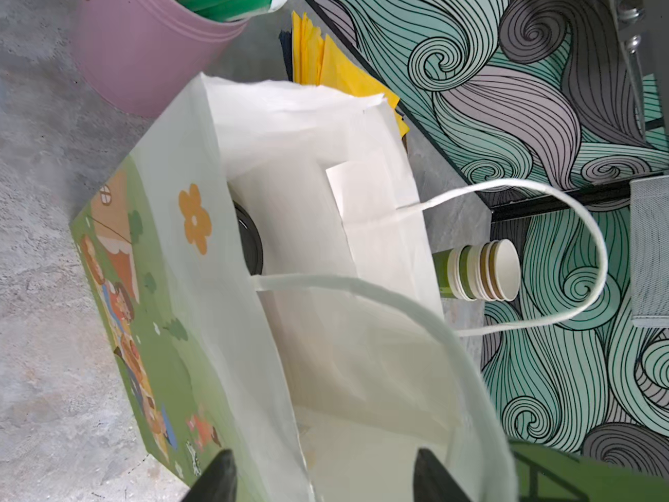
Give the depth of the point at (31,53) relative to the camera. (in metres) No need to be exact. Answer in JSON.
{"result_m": 0.30}
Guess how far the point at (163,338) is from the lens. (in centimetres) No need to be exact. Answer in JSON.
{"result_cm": 20}
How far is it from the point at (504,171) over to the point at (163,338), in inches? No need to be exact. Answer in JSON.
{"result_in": 34}
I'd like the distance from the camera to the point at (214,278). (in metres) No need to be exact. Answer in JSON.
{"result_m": 0.14}
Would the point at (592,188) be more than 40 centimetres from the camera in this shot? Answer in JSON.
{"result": true}
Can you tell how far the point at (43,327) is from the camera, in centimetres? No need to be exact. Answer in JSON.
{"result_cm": 28}
